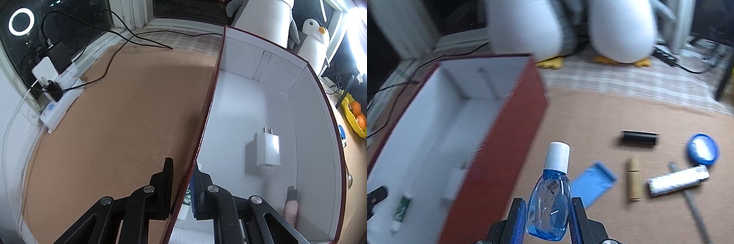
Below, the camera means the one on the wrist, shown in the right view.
To pick up the small blue bottle at (549,213), how wide is it across?

About 0.022 meters.

Please report the distance between the lens and the spoon at (703,231).

0.201 meters, roughly.

Actual length of the small blue bottle at (549,213), please.

Roughly 0.060 meters.

Any idea how far the black bar at (639,139) is from the small white-and-green tube at (402,210)?

About 0.377 meters.

